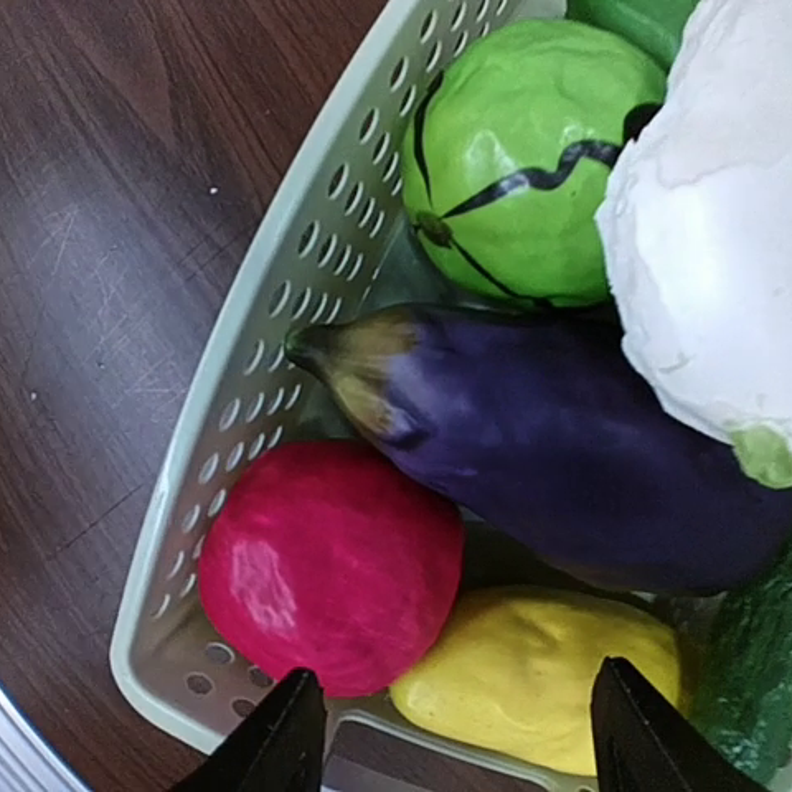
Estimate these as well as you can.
Looking from the gripper camera, is the cucumber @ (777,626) or the red-pink ball the one closer to the fingertips?
Answer: red-pink ball
Which way sideways should the purple eggplant move so that it sits halfway across the photo horizontally?
Answer: left
As the frame is displayed, does the purple eggplant sit down or up from the cucumber?
Answer: up
